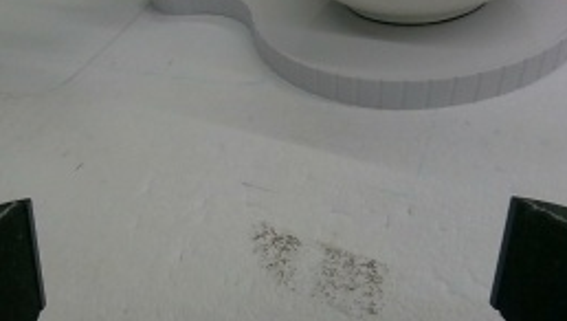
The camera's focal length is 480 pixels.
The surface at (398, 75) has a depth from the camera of 9 inches.
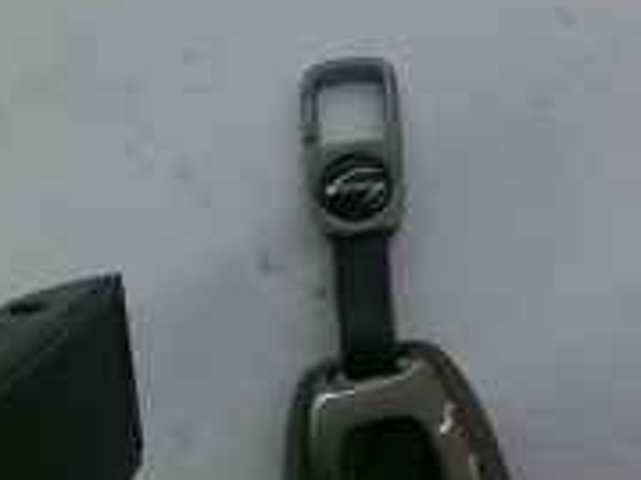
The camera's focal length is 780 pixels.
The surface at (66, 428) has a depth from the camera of 3 inches.
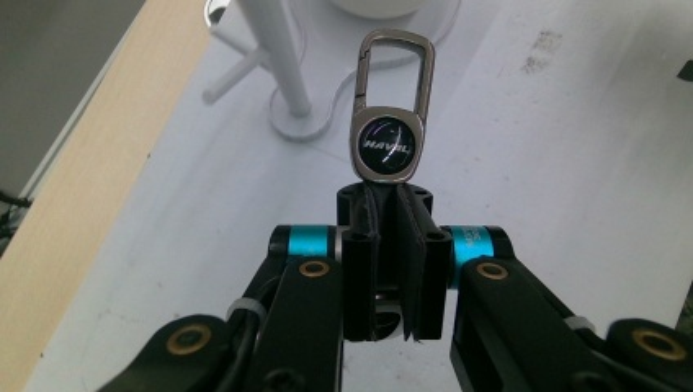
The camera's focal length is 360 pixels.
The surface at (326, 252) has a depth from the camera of 3 inches.
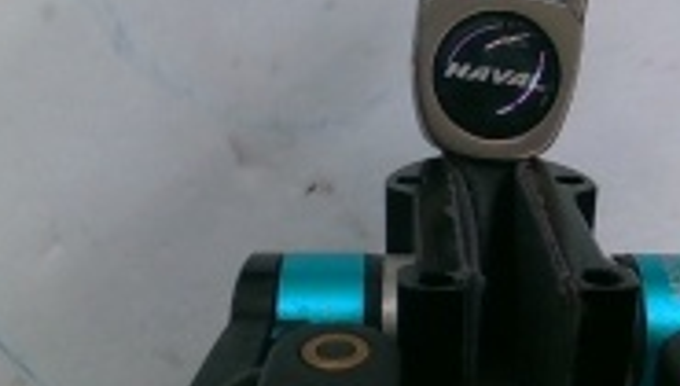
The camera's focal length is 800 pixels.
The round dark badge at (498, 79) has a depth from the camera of 4 inches.
